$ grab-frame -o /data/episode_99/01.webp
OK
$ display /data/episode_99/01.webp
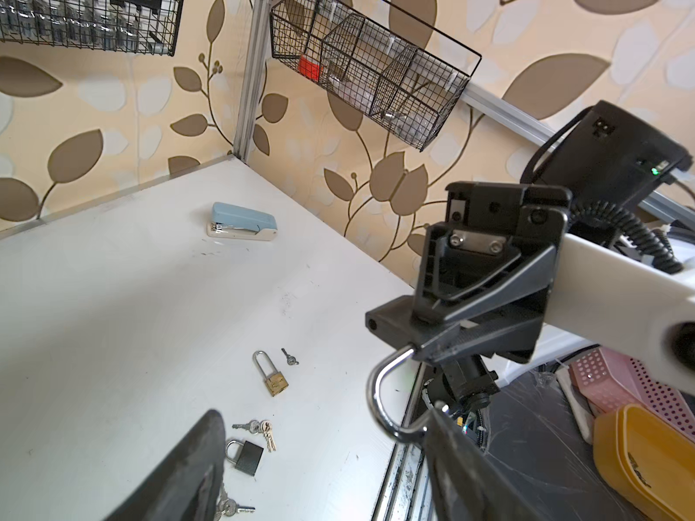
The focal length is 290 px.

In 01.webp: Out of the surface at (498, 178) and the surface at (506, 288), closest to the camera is the surface at (506, 288).
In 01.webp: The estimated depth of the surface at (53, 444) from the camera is 31.6cm.
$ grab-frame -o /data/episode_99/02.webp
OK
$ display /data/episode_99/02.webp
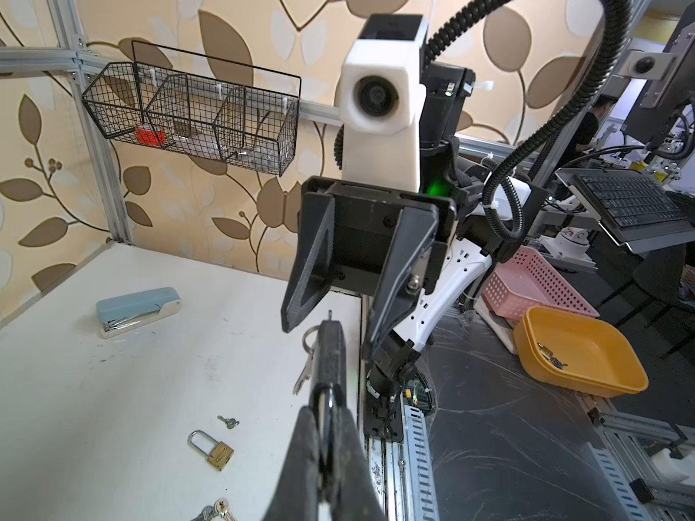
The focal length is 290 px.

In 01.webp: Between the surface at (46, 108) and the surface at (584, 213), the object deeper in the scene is the surface at (46, 108).
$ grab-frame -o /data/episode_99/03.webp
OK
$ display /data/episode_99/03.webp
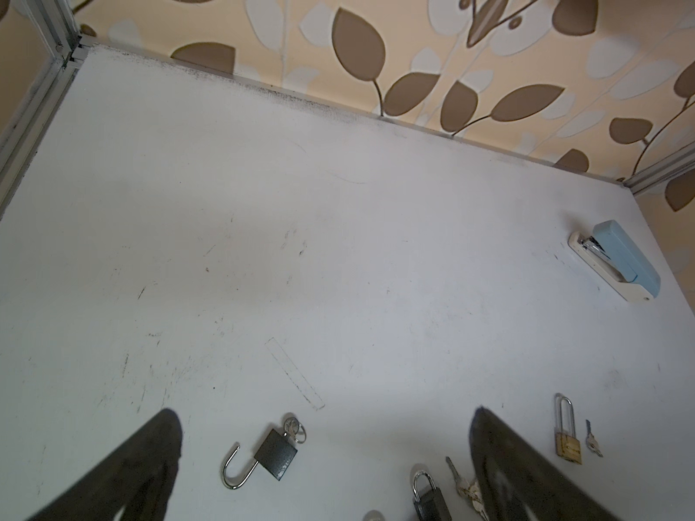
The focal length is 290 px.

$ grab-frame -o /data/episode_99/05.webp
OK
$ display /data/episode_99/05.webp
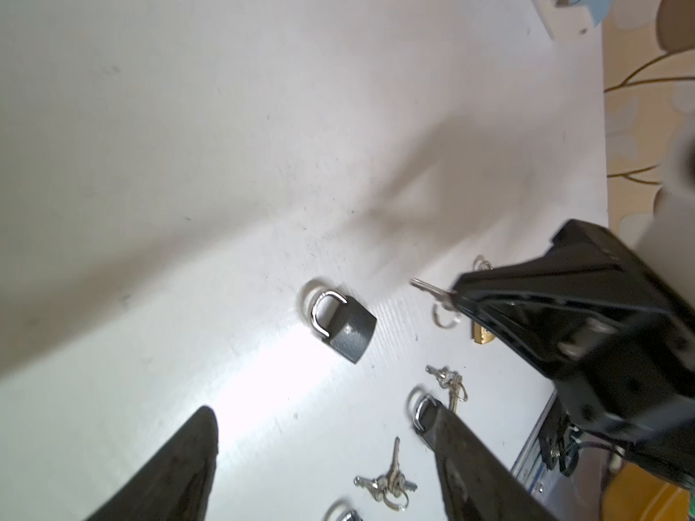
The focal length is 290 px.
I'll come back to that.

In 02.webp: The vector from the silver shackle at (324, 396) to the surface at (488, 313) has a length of 86.2cm.
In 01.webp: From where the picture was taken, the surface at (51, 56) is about 40.3cm away.
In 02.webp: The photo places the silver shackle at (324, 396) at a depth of 8.9cm.
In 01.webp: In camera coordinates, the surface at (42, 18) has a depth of 26.8cm.
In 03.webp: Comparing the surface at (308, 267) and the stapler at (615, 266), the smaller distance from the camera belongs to the surface at (308, 267).
